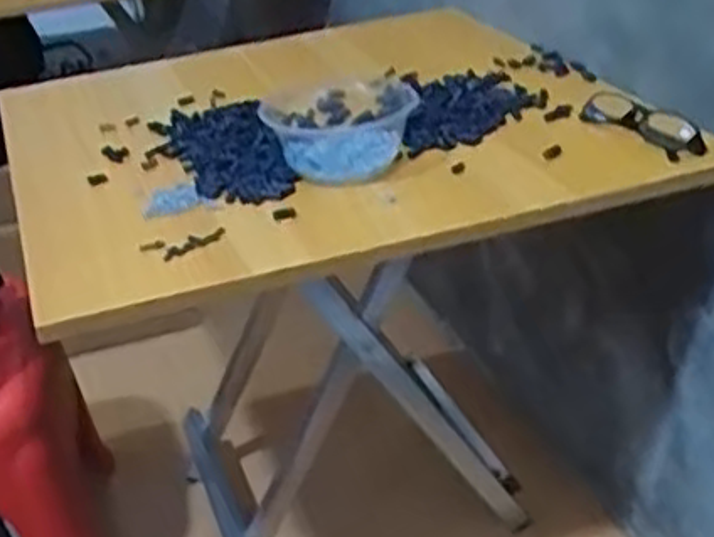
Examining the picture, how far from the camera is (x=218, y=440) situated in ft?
4.459

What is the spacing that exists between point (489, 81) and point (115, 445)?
2.443 feet

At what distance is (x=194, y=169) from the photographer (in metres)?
0.960

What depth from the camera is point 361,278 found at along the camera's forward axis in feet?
3.261

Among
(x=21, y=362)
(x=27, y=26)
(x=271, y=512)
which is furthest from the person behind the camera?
(x=27, y=26)

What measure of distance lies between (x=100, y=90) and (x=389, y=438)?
2.021 ft

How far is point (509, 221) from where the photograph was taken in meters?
0.804

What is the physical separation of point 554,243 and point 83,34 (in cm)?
132.3

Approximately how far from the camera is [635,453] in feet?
3.825

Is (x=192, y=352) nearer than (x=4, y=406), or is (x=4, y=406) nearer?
(x=4, y=406)

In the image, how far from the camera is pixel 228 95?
113.2 cm

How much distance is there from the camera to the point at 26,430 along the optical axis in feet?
3.218

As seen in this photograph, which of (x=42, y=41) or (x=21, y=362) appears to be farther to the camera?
(x=42, y=41)

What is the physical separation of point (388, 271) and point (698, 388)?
1.082ft

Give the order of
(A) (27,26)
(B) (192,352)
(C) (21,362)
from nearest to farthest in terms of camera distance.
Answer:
(C) (21,362)
(B) (192,352)
(A) (27,26)

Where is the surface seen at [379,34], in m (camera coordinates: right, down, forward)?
(0.027, -0.292, 1.277)

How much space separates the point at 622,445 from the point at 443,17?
0.571 metres

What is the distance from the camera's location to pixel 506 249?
131.7cm

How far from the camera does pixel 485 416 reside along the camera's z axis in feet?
5.056

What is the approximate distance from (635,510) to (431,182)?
531 mm

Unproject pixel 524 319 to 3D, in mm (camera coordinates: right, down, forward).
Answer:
(229, 70, 1393)

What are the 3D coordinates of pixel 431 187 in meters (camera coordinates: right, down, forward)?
(0.064, -0.069, 0.874)

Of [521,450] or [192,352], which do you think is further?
[192,352]
